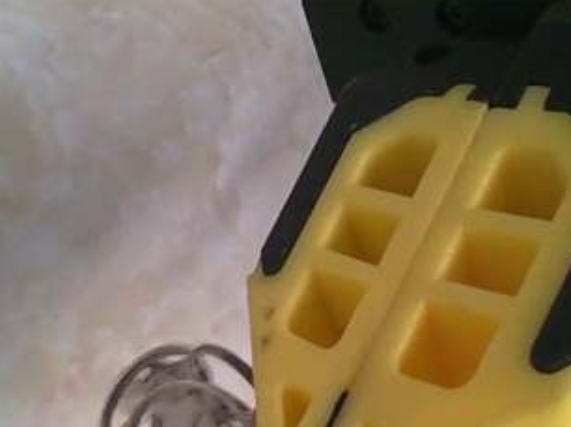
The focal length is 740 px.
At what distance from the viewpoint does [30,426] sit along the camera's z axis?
0.27m

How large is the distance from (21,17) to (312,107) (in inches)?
6.42

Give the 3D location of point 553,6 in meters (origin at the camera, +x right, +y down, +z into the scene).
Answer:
(0.039, -0.030, 0.114)

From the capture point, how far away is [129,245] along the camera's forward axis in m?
0.33

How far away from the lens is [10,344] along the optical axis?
28.6 cm

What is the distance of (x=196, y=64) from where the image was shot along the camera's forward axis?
41.5cm

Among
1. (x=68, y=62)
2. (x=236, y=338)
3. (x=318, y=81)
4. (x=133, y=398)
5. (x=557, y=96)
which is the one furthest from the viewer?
(x=318, y=81)

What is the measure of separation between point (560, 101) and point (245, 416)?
0.770 feet

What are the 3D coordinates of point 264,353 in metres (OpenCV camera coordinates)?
(-0.003, 0.020, 0.105)

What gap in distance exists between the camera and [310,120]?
422 mm

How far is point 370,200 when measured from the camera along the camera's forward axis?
0.11 metres

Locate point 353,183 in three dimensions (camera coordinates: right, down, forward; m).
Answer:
(0.010, -0.004, 0.112)

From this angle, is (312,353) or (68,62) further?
(68,62)

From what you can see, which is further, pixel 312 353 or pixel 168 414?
pixel 168 414

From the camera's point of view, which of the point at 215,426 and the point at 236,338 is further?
the point at 236,338

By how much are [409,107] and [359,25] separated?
0.03m

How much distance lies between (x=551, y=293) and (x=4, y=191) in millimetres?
287

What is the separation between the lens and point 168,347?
1.017 feet

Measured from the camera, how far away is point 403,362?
0.307 feet

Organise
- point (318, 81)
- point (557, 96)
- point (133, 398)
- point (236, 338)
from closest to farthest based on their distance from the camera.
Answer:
point (557, 96)
point (133, 398)
point (236, 338)
point (318, 81)

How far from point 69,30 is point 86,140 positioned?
2.91 inches

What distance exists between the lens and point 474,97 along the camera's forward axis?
0.360ft

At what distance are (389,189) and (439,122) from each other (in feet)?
0.04
